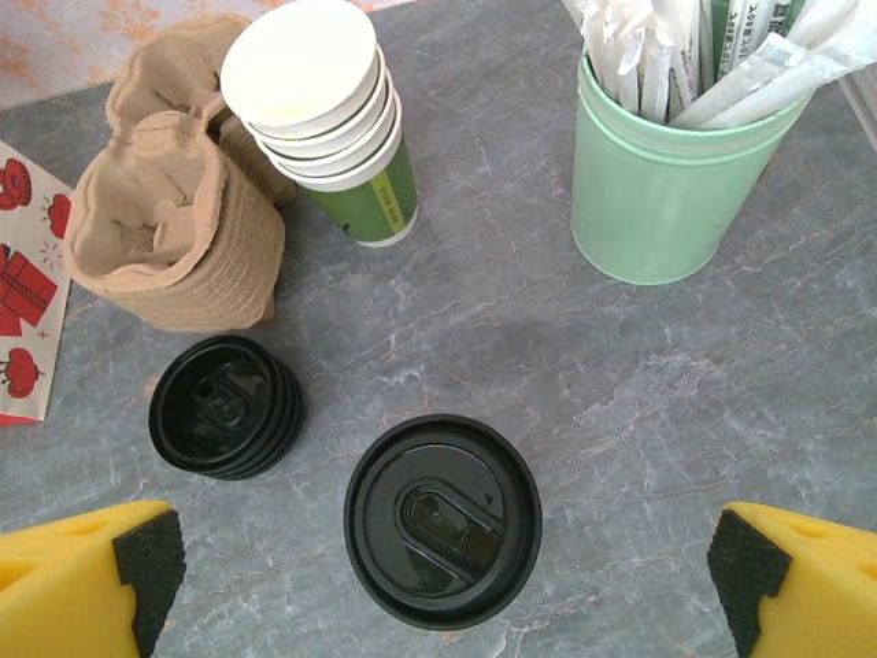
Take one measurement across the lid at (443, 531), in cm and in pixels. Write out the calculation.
True size ≈ 8.8 cm
Edges: (443, 416), (443, 628)
Apparent size = 628 - 416 = 212 px
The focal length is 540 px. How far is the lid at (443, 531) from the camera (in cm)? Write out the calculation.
Distance = focal length × true size / apparent size = 540 × 8.8 / 212 = 22.4 cm
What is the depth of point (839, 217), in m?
0.37
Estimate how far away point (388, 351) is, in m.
0.39
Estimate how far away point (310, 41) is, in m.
0.29
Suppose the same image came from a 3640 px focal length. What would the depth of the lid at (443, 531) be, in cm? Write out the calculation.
Distance = focal length × true size / apparent size = 3640 × 8.8 / 212 = 151.1 cm
